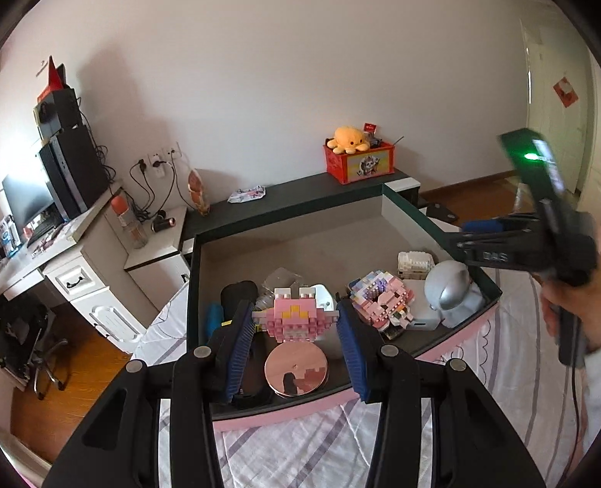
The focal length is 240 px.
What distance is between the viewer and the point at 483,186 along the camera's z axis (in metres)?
1.760

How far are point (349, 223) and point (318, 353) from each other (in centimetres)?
23.0

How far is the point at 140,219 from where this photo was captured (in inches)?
41.56

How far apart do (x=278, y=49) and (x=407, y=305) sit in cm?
119.2

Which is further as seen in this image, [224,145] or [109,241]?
[224,145]

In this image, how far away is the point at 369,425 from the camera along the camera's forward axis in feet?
0.479

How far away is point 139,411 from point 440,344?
190 millimetres

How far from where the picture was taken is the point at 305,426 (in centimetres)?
15.3

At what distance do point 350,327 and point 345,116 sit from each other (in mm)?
1296

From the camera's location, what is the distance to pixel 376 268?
0.279 meters

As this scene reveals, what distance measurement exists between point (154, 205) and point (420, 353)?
1296mm

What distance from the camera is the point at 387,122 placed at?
122.3cm

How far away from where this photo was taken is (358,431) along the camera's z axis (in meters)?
0.144

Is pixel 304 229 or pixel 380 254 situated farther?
pixel 304 229

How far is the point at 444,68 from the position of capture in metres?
1.068

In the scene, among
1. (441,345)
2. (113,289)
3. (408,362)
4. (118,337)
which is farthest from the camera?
(118,337)

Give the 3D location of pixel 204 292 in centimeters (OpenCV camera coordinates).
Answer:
(-10.6, 5.3, 24.4)

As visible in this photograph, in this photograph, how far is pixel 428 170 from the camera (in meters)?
1.510

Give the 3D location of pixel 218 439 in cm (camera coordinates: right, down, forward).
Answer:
(-7.0, 17.0, 14.5)

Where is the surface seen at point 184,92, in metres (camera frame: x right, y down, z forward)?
(-0.529, -0.703, 0.832)

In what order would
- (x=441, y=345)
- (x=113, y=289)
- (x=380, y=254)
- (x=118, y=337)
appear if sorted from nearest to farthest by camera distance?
(x=441, y=345), (x=380, y=254), (x=113, y=289), (x=118, y=337)

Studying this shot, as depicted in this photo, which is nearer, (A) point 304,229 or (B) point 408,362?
(B) point 408,362

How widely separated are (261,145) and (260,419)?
116.8cm
